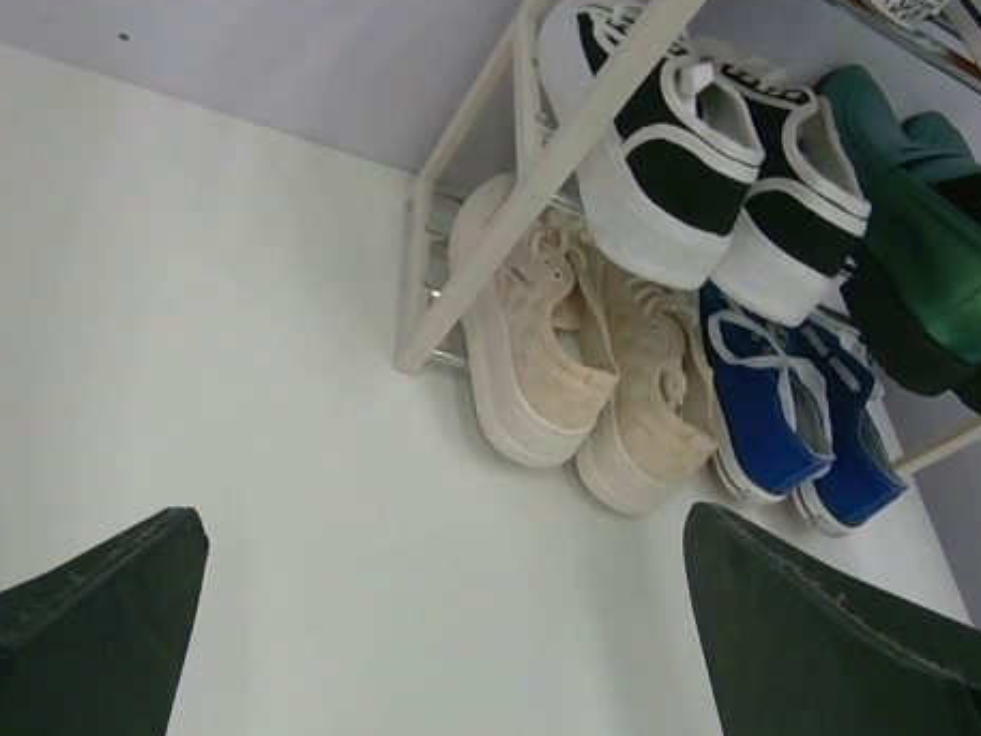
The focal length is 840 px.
Query: How much further along its pointing direction must the tool tip go to reach the level of the black-and-white sneaker at (799, 230)? Use a full sentence.
Result: In the gripper's forward direction, the gap from the tips to the black-and-white sneaker at (799, 230) measures 11.5 inches.
Query: Please report the left/right offset of the black-and-white sneaker at (799, 230) from the gripper. Use a full sentence.
Result: To line the gripper up with the black-and-white sneaker at (799, 230), it needs to move 7.7 inches right.
